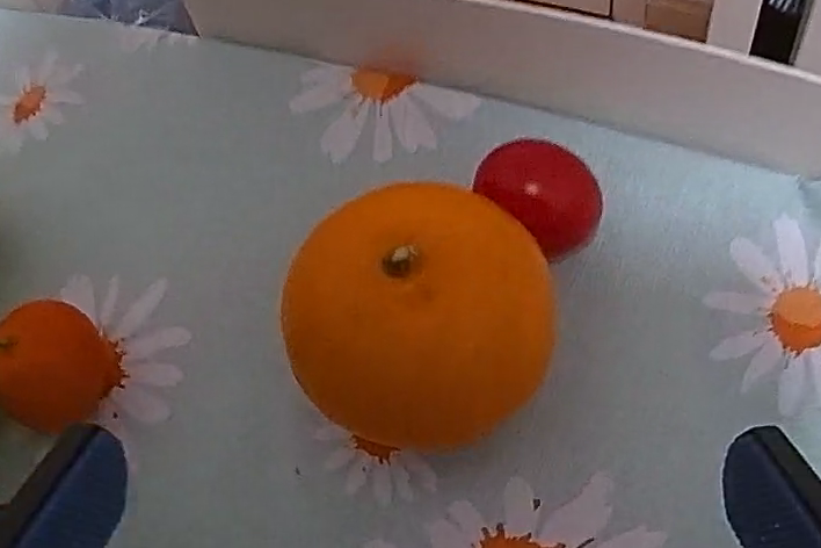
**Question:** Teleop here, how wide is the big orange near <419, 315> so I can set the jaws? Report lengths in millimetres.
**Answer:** 59 millimetres

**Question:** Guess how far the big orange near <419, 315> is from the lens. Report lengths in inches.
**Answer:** 5.3 inches

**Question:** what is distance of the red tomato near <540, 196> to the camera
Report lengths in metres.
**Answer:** 0.170 metres

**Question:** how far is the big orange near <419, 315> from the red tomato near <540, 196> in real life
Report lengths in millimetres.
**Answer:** 52 millimetres

